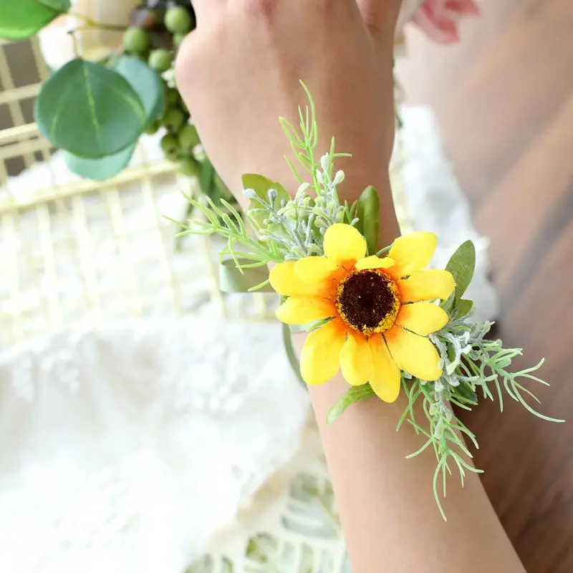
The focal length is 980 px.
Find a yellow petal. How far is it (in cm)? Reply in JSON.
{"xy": [384, 371], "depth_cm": 37.9}
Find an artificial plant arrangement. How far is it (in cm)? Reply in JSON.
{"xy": [368, 300], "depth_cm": 37.2}
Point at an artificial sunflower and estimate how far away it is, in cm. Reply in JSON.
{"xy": [366, 309], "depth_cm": 37.3}
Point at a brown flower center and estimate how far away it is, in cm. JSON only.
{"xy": [367, 301], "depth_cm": 37.2}
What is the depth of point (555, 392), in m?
0.548
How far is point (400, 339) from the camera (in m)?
0.377
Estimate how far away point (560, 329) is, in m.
0.569
